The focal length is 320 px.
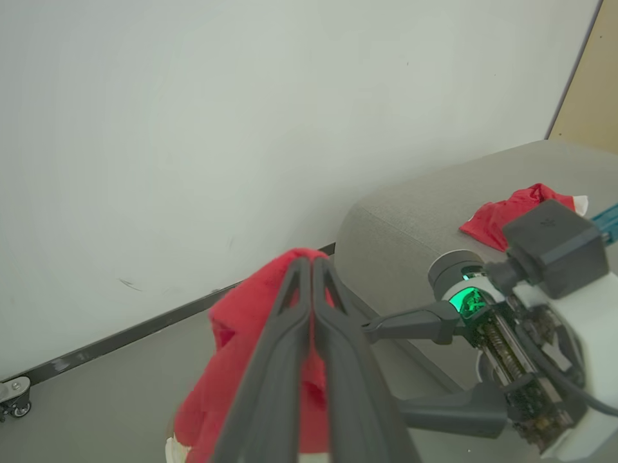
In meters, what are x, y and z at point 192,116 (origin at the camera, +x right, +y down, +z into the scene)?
(-0.236, -0.234, 0.639)

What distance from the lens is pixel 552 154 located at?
36.13 inches

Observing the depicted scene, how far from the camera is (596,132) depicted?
1.520m

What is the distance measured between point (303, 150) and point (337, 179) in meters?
0.171

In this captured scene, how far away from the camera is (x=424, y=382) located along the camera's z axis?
2.346ft

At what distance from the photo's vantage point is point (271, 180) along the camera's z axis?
32.54 inches

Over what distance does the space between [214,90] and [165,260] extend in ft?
1.330

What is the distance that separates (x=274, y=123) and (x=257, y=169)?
0.120 m

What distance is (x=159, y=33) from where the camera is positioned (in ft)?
1.767

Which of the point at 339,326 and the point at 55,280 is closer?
the point at 339,326

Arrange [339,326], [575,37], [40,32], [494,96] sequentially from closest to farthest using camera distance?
1. [339,326]
2. [40,32]
3. [494,96]
4. [575,37]

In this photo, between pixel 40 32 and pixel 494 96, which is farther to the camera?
pixel 494 96

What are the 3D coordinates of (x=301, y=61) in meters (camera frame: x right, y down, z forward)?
(-0.017, -0.389, 0.710)

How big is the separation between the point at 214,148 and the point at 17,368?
64.2 centimetres

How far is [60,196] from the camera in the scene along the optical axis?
1.887 feet

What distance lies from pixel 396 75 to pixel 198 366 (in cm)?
93.2

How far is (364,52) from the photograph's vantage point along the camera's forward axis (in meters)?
0.789

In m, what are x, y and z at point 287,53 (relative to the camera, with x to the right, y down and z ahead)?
(-0.047, -0.392, 0.683)

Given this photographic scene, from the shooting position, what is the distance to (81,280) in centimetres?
67.0

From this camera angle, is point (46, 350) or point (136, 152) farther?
point (46, 350)

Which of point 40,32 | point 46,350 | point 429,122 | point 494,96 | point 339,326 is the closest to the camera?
point 339,326

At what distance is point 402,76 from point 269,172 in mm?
488

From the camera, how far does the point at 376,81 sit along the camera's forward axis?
2.822ft
